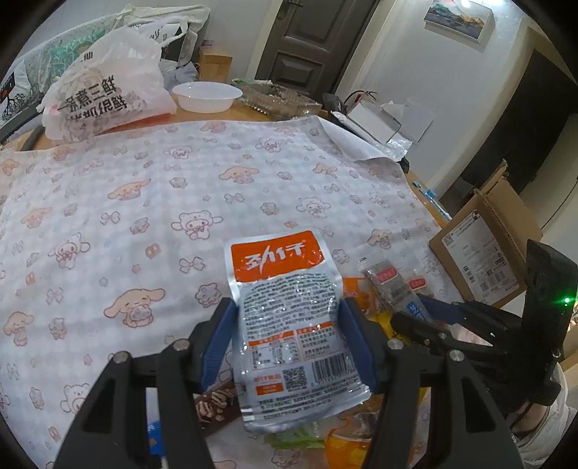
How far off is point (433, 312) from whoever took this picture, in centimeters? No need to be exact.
17 cm
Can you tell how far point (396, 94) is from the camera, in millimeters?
1412 mm
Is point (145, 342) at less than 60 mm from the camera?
no
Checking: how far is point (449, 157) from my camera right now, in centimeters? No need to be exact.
119 cm
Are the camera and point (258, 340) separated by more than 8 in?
no
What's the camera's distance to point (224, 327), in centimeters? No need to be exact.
10 cm
